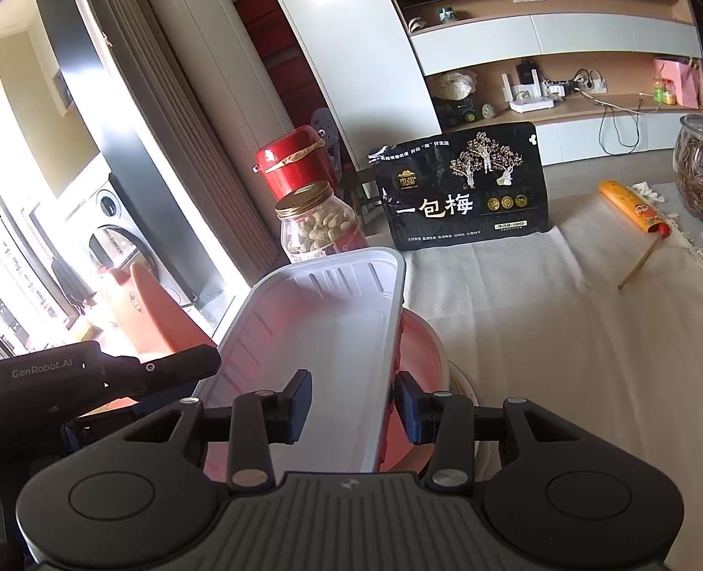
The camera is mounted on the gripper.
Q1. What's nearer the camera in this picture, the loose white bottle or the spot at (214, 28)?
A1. can't see any loose white bottle

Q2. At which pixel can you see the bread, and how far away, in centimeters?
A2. can't see any bread

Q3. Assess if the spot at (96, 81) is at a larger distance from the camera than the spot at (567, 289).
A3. yes

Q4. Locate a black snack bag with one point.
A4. (465, 191)

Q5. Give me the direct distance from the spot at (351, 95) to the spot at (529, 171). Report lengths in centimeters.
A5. 123.2 centimetres

